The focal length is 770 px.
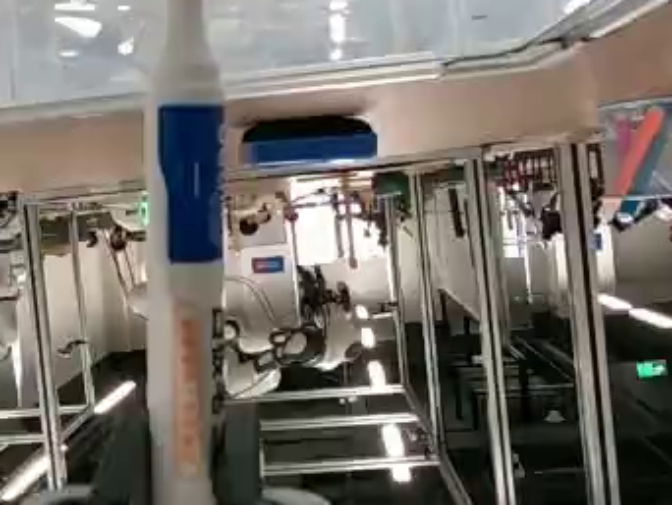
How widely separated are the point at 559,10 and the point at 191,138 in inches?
6.47

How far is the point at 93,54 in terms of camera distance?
9.19 inches

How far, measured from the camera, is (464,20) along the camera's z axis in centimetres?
25.0

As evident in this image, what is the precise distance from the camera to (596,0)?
0.785 ft

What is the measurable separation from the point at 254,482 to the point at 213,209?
46 millimetres

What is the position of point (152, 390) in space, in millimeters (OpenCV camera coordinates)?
(-34, 25, 138)

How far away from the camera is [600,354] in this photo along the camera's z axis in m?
1.306

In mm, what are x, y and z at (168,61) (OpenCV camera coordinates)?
(-29, -33, 128)

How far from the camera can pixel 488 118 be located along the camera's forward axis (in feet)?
2.735

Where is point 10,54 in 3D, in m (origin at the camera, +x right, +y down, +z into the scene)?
(-0.099, -0.061, 0.219)

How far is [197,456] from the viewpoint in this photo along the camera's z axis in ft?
0.450

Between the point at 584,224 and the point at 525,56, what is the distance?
996 mm

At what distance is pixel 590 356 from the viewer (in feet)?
4.233

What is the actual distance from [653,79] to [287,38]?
46.4 cm

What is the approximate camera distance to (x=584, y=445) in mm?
1328

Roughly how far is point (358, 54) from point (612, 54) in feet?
0.684

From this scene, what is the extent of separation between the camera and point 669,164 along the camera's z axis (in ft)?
2.683
